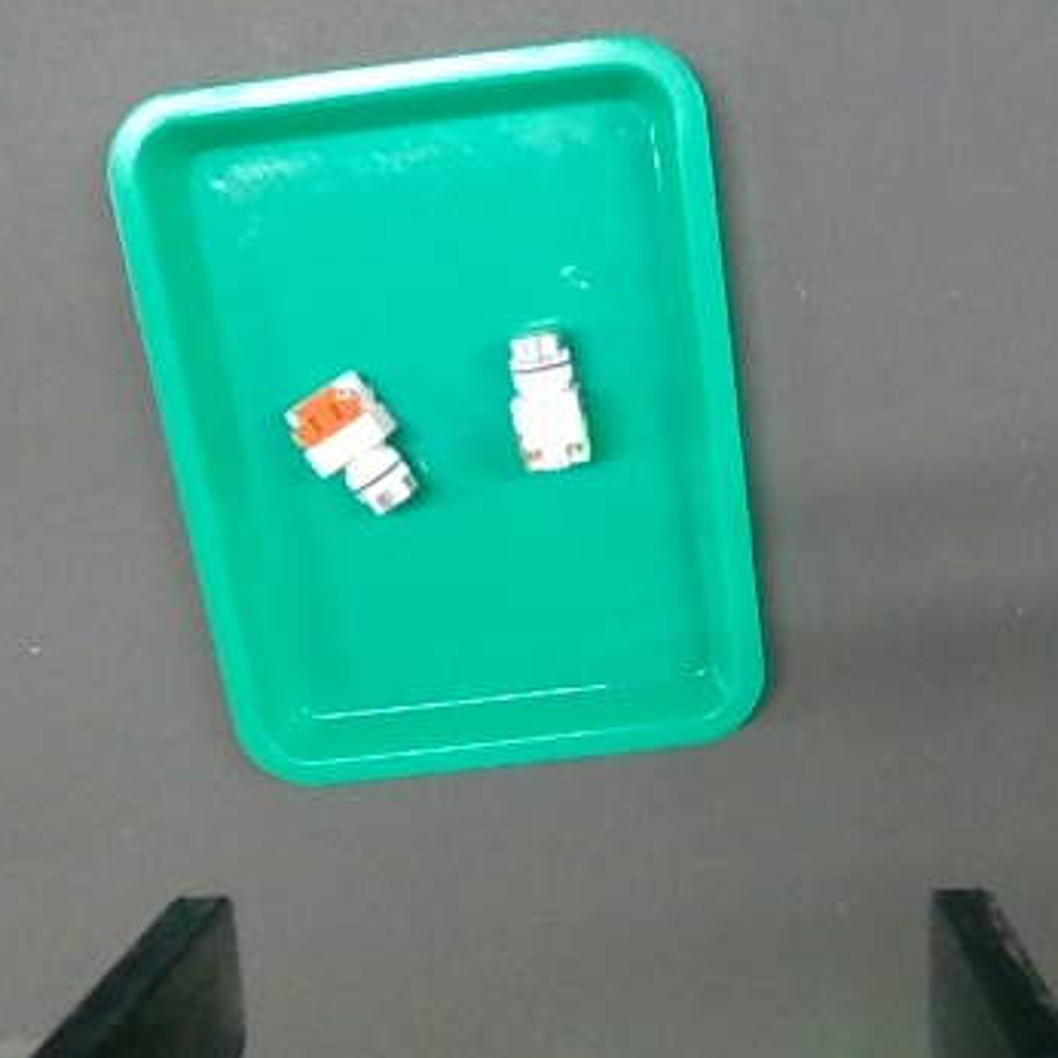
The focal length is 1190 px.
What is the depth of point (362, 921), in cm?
64.8
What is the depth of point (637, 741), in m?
0.590
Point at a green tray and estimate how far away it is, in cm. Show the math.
Pixel: (371, 221)
Edge pixels: (398, 66), (480, 764)
Apparent size = sqrt((480 - 398)^2 + (764 - 66)^2) = 703 px
True size: about 33.0 cm
Depth = focal length * true size / apparent size = 1190 * 33.0 / 703 = 55.9 cm
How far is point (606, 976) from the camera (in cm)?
65.9
